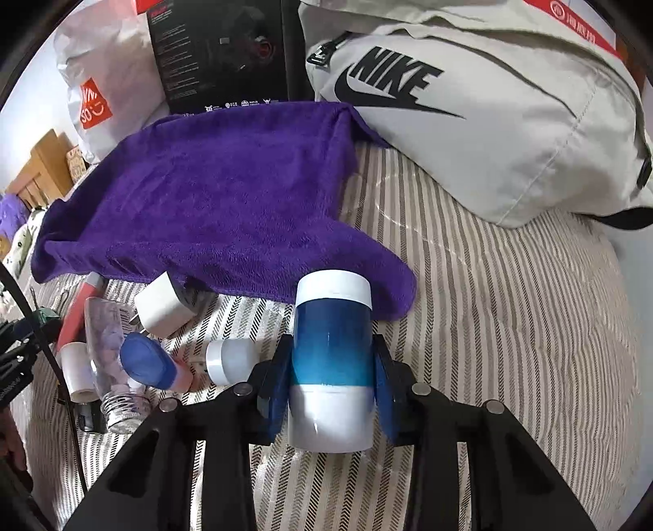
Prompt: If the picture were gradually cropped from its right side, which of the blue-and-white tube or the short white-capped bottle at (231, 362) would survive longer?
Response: The short white-capped bottle

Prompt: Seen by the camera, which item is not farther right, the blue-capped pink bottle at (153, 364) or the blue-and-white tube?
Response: The blue-capped pink bottle

